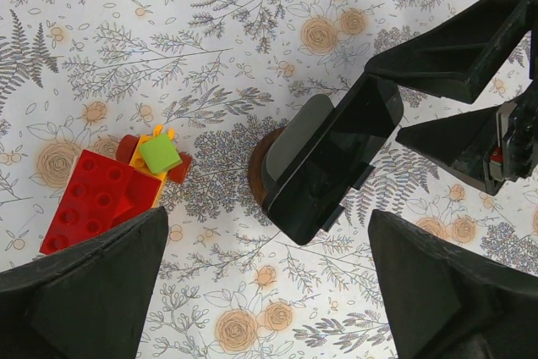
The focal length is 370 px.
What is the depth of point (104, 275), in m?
0.095
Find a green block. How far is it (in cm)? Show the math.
Position in the image: (159, 154)
Edge pixels: (152, 139), (168, 170)
Span in pixels = √((168 − 152)² + (170 − 139)²) = 35 px
Real span ≈ 2.7 cm
Depth = focal length × real span ÷ span in pixels = 370 × 2.7 ÷ 35 = 28.5 cm
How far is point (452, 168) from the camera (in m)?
0.276
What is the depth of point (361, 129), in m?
0.277
